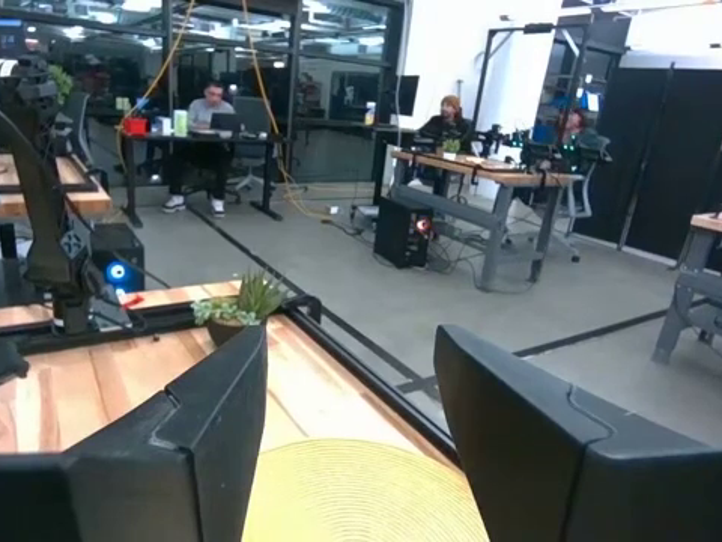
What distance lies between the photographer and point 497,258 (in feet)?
11.28

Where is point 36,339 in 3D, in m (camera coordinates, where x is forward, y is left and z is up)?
(0.689, 0.487, -0.103)

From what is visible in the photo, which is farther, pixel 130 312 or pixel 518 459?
pixel 130 312

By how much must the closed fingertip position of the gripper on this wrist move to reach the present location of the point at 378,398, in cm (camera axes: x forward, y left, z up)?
(59.9, -2.3, -16.4)

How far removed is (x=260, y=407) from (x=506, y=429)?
4.6cm

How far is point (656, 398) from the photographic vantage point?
8.096 feet

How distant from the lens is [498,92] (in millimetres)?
4148

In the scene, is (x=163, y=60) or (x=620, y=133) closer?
(x=163, y=60)

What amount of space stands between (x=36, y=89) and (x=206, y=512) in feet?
2.08

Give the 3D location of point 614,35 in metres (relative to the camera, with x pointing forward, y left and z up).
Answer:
(4.763, -2.352, 2.199)

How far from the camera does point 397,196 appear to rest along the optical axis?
3840 mm

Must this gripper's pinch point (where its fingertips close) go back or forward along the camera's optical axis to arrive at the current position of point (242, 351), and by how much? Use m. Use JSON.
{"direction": "back", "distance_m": 0.022}

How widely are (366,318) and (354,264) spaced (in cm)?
93.1

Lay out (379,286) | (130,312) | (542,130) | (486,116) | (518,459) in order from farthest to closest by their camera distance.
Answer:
(486,116), (542,130), (379,286), (130,312), (518,459)

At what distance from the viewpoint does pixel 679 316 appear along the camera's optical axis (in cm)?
279.7

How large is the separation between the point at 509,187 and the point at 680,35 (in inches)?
103.10

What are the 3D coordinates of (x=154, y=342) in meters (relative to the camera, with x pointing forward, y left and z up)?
(0.765, 0.336, -0.116)

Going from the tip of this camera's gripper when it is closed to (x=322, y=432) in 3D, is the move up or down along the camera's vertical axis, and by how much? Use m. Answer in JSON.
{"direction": "down", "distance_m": 0.187}

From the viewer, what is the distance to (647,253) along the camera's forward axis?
480.6 cm

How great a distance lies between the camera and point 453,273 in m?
3.83

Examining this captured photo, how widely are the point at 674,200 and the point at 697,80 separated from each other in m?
1.01

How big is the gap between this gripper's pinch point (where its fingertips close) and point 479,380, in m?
0.03

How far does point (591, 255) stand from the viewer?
475.9cm

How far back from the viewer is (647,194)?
4718 millimetres

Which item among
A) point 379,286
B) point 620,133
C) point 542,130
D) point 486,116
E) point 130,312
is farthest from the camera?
point 620,133

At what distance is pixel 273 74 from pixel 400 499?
16.291 ft

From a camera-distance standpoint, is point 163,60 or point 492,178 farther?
point 163,60
